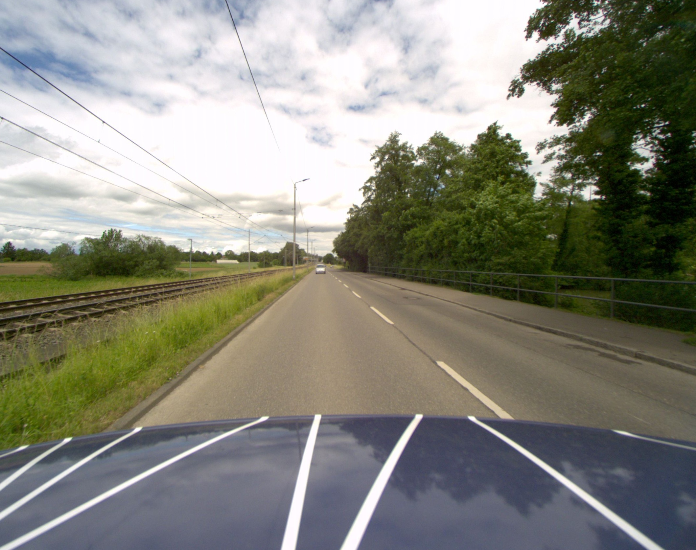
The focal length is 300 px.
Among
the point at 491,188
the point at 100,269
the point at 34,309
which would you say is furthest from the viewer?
the point at 100,269

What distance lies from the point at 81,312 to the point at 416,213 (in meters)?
26.8

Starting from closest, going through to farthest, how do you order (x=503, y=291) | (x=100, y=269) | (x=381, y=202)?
(x=503, y=291) < (x=381, y=202) < (x=100, y=269)

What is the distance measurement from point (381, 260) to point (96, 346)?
39.2 metres

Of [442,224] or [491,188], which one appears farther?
[442,224]

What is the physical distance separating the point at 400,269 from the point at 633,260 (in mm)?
18901

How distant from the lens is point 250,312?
9.69 meters

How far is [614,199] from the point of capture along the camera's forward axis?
1350 cm

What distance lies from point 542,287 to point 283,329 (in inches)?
543

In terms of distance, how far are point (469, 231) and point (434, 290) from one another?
13.1 ft

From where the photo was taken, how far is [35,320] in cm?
784

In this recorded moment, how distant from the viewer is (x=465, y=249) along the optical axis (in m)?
17.3

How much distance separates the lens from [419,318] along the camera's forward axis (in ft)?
30.9

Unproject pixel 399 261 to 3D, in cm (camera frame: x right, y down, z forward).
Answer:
(521, -140, 3159)

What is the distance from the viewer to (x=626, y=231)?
42.4 feet

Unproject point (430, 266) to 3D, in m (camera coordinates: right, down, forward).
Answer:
(5.93, -0.62, 22.58)

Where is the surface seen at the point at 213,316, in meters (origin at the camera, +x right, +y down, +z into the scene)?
(-3.51, 1.07, 7.49)

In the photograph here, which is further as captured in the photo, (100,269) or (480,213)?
(100,269)

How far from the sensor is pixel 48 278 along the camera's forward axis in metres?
50.0

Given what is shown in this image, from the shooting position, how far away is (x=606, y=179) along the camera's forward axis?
524 inches

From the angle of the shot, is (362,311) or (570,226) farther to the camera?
(570,226)

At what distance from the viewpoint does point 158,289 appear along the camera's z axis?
17.6 m

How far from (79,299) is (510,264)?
20.6 m
